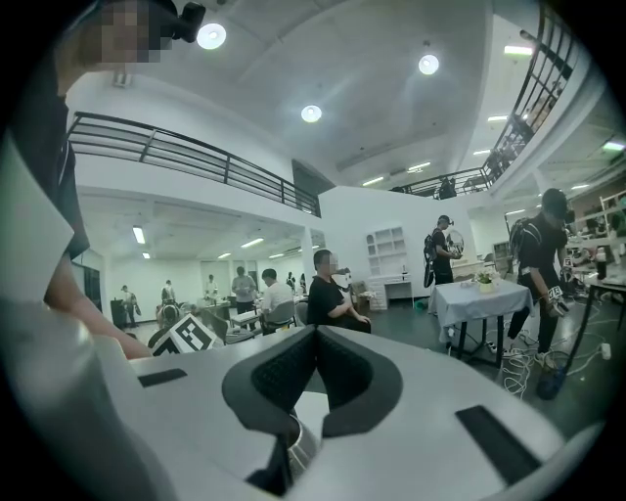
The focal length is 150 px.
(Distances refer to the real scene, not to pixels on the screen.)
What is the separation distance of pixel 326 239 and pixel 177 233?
15.255 ft

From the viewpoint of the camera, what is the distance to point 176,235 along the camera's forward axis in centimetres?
349.1

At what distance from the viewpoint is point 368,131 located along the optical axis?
4691 millimetres

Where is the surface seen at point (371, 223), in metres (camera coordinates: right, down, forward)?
(1.687, -0.837, 4.091)

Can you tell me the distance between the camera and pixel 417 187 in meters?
5.19

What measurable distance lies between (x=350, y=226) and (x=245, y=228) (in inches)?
124.97

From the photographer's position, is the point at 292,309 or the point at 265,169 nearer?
the point at 292,309

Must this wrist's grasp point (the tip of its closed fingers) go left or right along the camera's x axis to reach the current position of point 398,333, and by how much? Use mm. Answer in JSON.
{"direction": "right", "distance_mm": 1450}

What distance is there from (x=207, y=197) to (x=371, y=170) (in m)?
7.66

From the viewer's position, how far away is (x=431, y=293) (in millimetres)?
1561

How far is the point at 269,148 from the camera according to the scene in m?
4.19

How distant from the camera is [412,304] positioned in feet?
10.95

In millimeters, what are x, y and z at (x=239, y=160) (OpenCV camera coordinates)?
(-1789, -2215, 3030)

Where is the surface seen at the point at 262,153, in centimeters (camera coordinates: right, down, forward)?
(-155.0, -305.1, 391.9)

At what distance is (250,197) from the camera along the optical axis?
3.15 metres

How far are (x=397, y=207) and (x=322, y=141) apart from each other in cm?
389.8

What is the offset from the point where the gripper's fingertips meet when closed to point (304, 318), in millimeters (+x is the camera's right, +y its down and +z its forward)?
(-92, 721, 1537)

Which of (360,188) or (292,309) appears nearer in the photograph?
(292,309)

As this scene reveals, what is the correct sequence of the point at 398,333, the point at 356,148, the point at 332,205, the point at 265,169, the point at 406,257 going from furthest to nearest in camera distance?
the point at 356,148, the point at 332,205, the point at 265,169, the point at 406,257, the point at 398,333

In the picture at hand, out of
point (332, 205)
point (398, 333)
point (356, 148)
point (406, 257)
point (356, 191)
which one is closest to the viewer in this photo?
point (398, 333)

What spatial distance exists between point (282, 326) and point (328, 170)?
689.5 centimetres

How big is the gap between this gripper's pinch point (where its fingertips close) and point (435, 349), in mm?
2346

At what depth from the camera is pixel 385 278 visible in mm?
3465

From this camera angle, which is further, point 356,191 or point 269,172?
point 356,191

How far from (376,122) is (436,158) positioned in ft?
14.84

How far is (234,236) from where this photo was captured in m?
4.48

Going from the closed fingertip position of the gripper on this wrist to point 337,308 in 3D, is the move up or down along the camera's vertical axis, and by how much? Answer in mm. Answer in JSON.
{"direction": "down", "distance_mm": 541}
